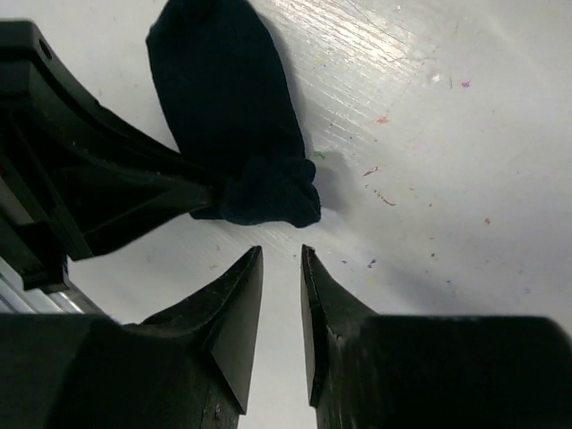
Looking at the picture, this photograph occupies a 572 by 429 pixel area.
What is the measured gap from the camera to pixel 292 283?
224 mm

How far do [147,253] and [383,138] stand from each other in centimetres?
19.1

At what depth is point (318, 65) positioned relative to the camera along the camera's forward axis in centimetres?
19.0

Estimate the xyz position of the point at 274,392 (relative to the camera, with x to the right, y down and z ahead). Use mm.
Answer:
(-13, 127, 247)

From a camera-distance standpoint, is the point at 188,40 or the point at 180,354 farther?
the point at 188,40

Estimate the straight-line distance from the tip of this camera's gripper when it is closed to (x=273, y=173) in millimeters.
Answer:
50

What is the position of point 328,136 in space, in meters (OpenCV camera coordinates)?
(0.020, -0.043, 0.196)

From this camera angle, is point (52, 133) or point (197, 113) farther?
point (197, 113)

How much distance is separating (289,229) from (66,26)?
22.0cm

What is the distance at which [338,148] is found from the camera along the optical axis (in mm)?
195

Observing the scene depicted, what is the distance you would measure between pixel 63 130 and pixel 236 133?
0.098m

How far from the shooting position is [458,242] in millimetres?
181

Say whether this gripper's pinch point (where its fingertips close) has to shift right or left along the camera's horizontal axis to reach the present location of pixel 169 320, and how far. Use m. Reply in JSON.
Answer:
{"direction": "left", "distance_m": 0.021}

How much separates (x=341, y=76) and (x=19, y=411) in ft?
0.615

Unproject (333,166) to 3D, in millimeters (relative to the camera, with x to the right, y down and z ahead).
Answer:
(23, -26, 198)

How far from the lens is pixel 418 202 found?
0.185 meters

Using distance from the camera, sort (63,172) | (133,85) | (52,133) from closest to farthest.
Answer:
(52,133), (63,172), (133,85)

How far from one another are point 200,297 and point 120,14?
0.227 meters

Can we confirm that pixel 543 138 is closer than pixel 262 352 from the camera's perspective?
Yes

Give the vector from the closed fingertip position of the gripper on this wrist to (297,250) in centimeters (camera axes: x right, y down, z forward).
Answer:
(0.8, 0.5, 6.8)

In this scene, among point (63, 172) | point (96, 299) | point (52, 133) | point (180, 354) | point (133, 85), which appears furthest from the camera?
point (96, 299)

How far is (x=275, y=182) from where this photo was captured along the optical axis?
0.584ft

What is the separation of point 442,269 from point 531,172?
0.063 m

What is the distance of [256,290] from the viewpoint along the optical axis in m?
0.140

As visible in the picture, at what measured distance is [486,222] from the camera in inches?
6.87

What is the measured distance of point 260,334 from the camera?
241 mm

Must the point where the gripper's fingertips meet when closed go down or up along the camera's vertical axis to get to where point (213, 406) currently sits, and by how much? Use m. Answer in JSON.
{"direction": "down", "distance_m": 0.023}
